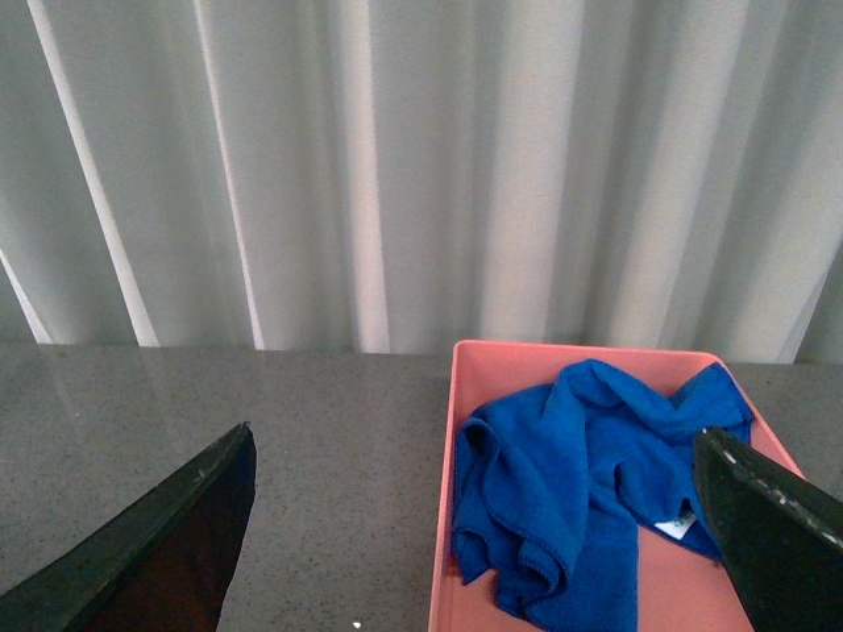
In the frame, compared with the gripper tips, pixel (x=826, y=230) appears higher.
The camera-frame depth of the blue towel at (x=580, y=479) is 41.4cm.
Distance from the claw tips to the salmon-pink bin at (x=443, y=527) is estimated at 24.4cm.
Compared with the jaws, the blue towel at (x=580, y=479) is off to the right.
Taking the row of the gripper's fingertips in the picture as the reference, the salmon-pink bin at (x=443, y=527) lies below it.
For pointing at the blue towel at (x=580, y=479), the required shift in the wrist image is down.
